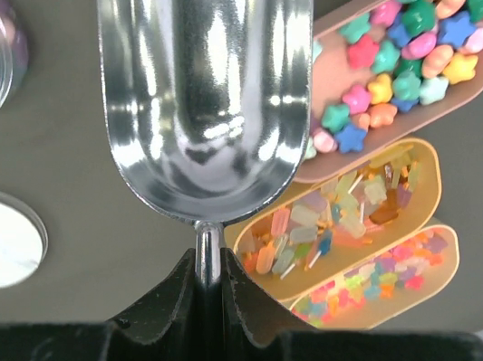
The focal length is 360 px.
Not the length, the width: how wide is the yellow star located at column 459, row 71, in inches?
0.8 in
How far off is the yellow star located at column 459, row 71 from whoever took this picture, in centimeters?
26.5 cm
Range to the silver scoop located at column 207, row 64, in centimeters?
10.0 cm
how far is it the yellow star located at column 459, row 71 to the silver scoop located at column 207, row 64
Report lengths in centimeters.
25.6 cm
